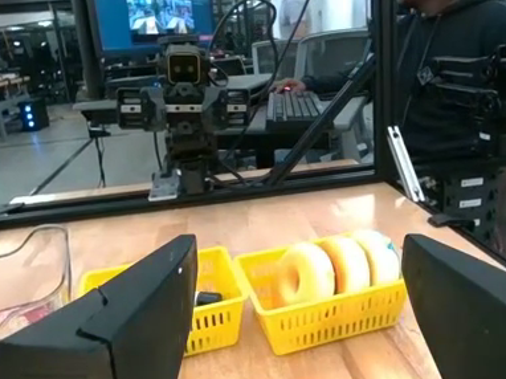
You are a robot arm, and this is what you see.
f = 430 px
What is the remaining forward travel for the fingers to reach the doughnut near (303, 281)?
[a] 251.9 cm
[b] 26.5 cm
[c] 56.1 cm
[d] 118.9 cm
b
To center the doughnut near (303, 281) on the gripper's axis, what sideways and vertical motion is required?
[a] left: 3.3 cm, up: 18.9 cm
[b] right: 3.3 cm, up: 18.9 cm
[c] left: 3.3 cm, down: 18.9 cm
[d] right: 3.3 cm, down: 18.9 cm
d
